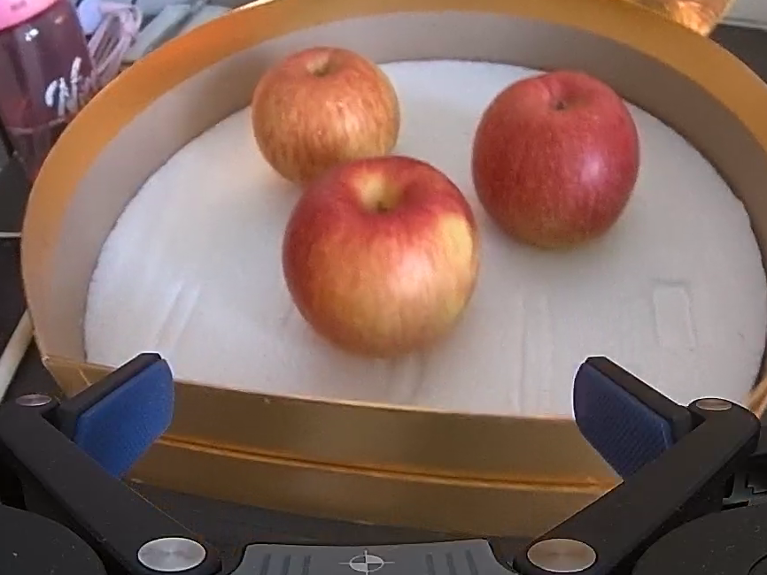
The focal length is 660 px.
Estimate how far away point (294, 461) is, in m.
0.21
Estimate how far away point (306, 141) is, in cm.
32.4
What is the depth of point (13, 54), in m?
0.34
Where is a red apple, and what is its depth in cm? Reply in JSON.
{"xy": [382, 236], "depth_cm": 23.7}
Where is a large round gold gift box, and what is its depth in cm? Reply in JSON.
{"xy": [307, 456], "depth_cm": 20.5}
